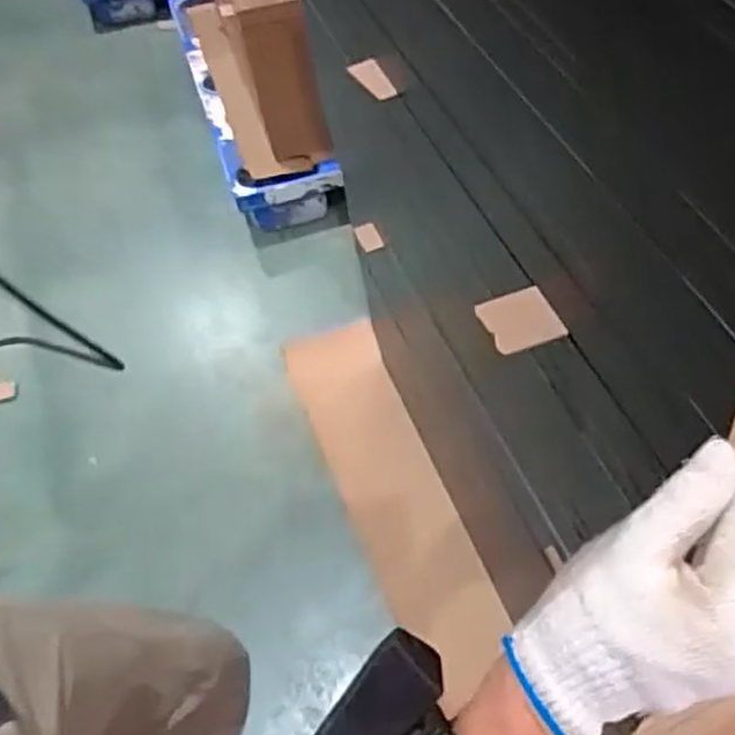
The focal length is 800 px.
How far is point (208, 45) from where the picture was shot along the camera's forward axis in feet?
8.061

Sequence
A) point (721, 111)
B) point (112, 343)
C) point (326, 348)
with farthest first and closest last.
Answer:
1. point (112, 343)
2. point (326, 348)
3. point (721, 111)

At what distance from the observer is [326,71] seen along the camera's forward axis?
66.84 inches

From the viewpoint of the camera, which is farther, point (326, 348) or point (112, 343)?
point (112, 343)

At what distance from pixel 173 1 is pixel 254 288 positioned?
122.8cm

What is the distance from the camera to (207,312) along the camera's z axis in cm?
195.9

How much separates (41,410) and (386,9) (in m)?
1.395

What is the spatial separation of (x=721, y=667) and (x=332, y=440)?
110.4 cm

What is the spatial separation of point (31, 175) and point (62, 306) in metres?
0.501

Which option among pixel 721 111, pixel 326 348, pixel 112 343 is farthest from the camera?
pixel 112 343

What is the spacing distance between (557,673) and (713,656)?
0.065m

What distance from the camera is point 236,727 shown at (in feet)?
3.030

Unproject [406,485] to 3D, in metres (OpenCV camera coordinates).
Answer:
(0.075, 0.184, 1.307)

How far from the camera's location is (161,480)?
1.682m

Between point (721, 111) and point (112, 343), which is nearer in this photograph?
point (721, 111)

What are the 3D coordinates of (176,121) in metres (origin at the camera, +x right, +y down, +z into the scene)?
(-0.537, -0.741, 2.487)

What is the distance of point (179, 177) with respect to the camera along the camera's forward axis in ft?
7.434

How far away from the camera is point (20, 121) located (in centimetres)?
257.9

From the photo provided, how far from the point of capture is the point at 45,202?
2.275 meters

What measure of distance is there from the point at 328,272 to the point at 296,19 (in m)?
0.540

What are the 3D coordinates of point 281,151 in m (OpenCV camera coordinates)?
(-0.183, -0.517, 1.934)

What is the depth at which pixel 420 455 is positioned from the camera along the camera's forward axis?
1299 millimetres

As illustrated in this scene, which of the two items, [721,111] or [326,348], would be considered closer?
[721,111]
